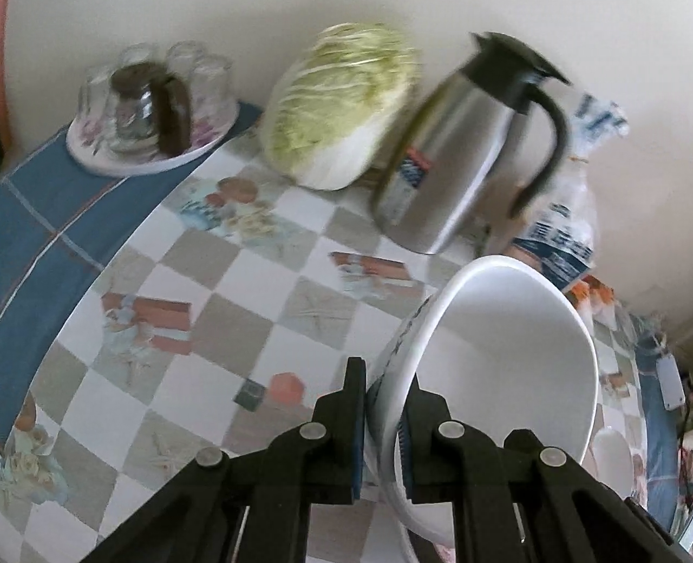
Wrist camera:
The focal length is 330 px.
1. Estimate depth: the spot at pixel (208, 146). Don't use digits.
Three hundred eighty-nine millimetres.
2. What's the camera's distance to the spot at pixel (492, 457)? Don't use digits.
Sixty-three millimetres.
3. Which one is deeper in the image, the spot at pixel (122, 175) or the spot at pixel (483, 410)?
The spot at pixel (122, 175).
4. Find the depth of the spot at pixel (477, 184). Don't use digits.
Three hundred thirty-eight millimetres.
5. How far is the spot at pixel (291, 130) from where the picture was taken? Don't use digits.
Three hundred twenty-one millimetres.
